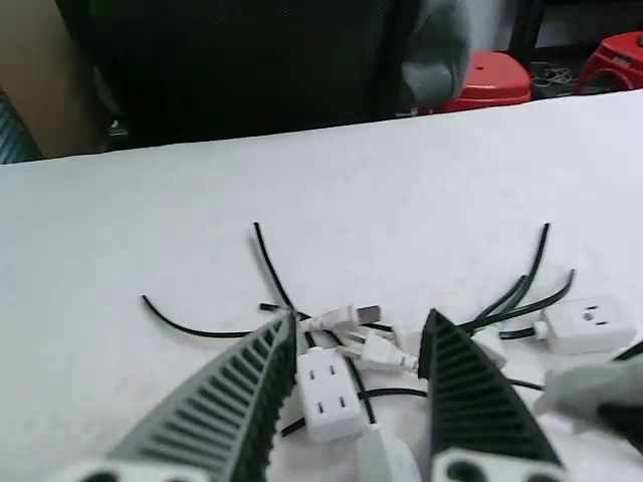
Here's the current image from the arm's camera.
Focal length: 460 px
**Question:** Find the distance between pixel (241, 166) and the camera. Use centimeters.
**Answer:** 37.5 centimeters

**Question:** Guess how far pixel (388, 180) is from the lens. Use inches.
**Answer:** 14.1 inches

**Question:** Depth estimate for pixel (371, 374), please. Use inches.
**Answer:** 10.1 inches

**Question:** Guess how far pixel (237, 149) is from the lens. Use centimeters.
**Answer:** 39.0 centimeters

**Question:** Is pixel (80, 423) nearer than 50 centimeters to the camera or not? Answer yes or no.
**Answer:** Yes

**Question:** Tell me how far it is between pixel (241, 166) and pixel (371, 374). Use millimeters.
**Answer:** 201 millimeters

